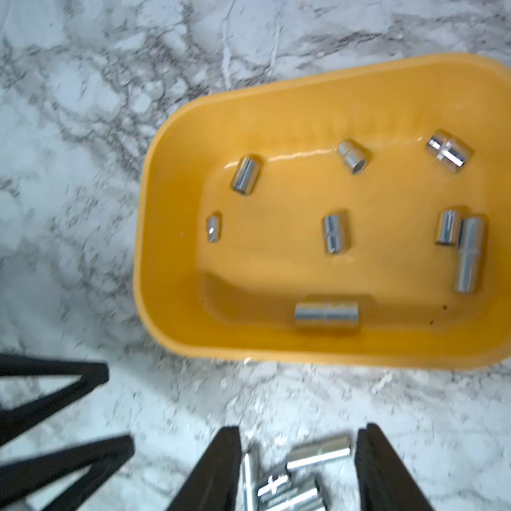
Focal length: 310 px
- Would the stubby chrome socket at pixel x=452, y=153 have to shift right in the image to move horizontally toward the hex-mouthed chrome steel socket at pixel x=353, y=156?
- no
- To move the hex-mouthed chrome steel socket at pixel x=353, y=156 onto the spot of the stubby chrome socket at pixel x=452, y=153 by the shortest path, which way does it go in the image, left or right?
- right
